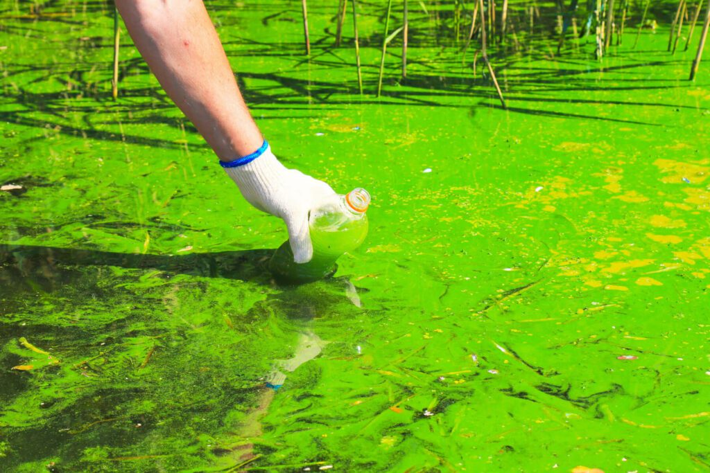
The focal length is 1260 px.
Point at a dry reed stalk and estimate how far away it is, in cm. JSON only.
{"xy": [116, 56], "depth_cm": 281.5}
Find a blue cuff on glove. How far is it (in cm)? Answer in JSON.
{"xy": [245, 158], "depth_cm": 186.1}
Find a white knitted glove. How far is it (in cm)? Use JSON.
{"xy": [280, 194], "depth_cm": 188.7}
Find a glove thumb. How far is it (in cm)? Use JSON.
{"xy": [299, 237], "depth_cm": 190.3}
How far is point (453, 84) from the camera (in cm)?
291.9
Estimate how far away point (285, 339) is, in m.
1.807
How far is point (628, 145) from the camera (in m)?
2.448
